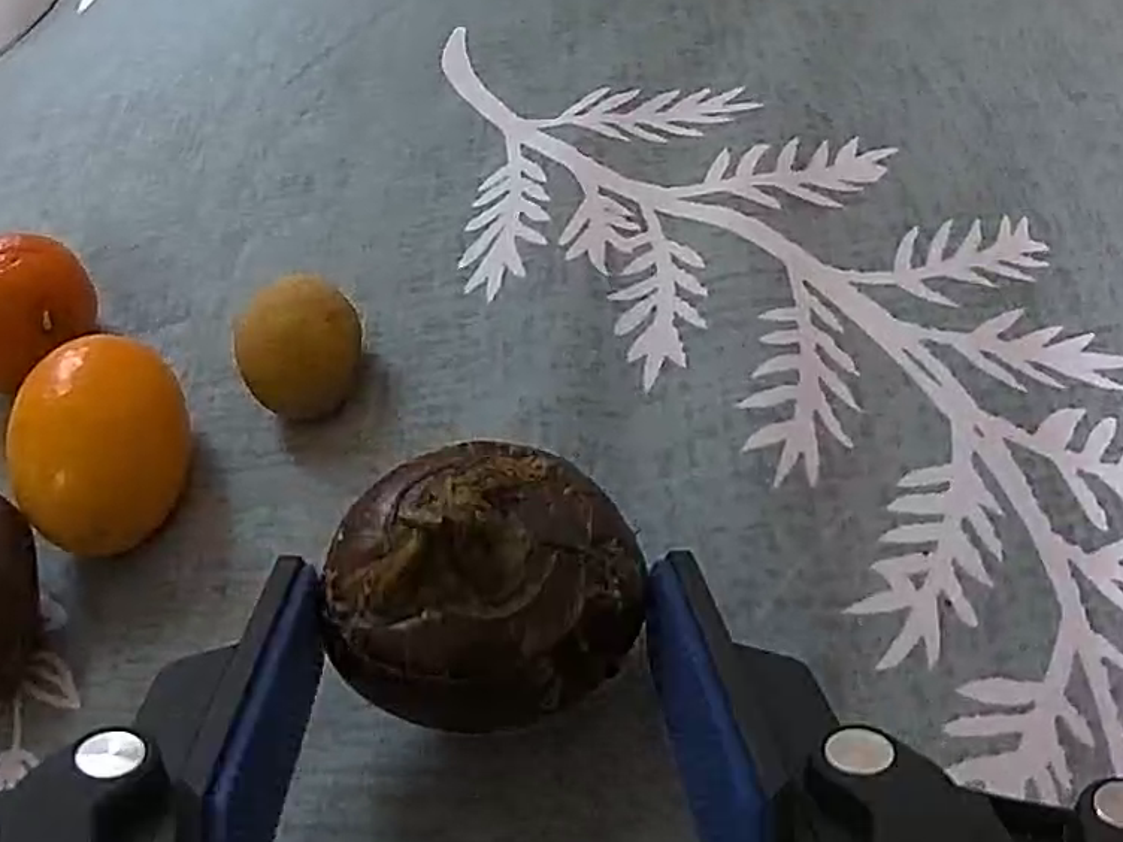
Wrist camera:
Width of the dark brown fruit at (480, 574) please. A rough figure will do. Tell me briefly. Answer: About 4 cm across.
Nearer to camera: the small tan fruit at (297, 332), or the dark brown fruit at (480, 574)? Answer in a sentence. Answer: The nearer one is the dark brown fruit.
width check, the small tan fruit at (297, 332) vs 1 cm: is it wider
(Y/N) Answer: Y
